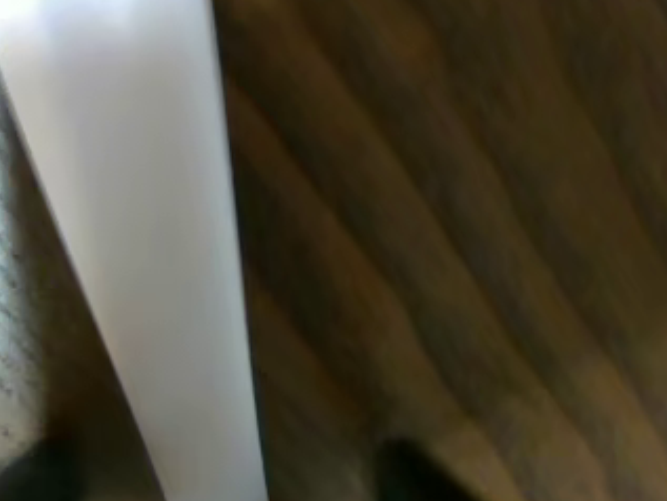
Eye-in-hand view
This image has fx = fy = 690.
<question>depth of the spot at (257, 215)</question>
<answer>About 8.5 cm</answer>
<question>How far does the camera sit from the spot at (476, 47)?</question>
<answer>About 8.2 cm</answer>
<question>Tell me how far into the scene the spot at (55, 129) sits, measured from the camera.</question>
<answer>About 7.0 cm</answer>
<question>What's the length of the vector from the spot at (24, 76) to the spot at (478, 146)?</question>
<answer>About 5.4 cm</answer>
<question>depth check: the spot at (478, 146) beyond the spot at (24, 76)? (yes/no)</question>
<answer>Yes</answer>
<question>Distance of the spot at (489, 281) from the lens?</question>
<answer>About 9.8 cm</answer>
